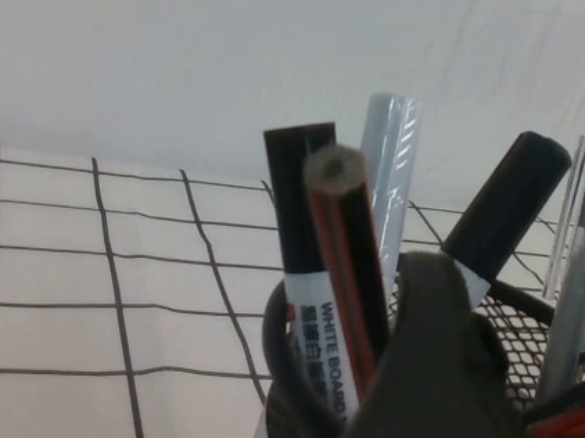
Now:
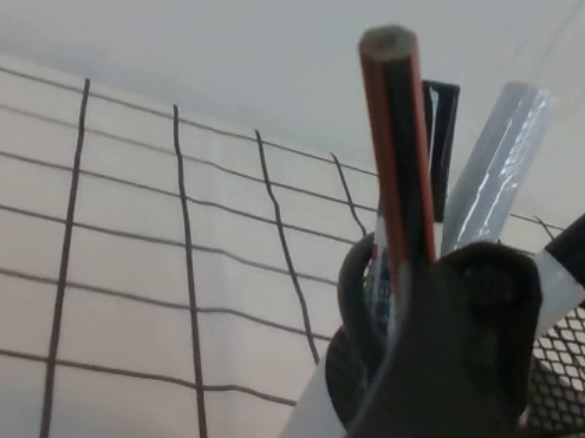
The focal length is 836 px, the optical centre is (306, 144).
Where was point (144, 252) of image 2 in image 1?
[73, 321]
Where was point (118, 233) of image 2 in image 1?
[43, 306]
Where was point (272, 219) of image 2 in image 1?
[205, 261]
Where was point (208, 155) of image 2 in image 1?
[133, 205]
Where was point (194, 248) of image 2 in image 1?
[125, 307]
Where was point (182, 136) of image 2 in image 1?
[104, 190]
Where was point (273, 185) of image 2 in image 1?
[204, 224]
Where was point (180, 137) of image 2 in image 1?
[102, 191]
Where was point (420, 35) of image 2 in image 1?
[329, 49]
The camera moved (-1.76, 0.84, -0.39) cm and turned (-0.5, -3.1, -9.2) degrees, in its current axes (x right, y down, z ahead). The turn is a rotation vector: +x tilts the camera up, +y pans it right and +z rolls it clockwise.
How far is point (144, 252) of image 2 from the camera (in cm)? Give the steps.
In image 1: (73, 321)
Lens distortion: small
Without the rotation = (73, 321) rotated by (0.5, 3.1, 9.2) degrees = (97, 276)
Parallax in x = 97 - 144 = -47 px
Pixels from centre = 97 - 306 = -209 px
Depth = (focal length × move right - pixels from centre × move ahead) / parallax = (836 × (-1.76) - (-209) × (-0.39)) / (-47) = (-1471.36 - 81.51) / (-47) = -1552.87 / (-47) = 33.0 cm
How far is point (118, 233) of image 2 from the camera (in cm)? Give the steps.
In image 1: (43, 306)
Lens distortion: small
Without the rotation = (43, 306) rotated by (0.5, 3.1, 9.2) degrees = (71, 256)
Parallax in x = 71 - 118 = -47 px
Pixels from centre = 71 - 306 = -235 px
Depth = (focal length × move right - pixels from centre × move ahead) / parallax = (836 × (-1.76) - (-235) × (-0.39)) / (-47) = (-1471.36 - 91.65) / (-47) = -1563.01 / (-47) = 33.3 cm
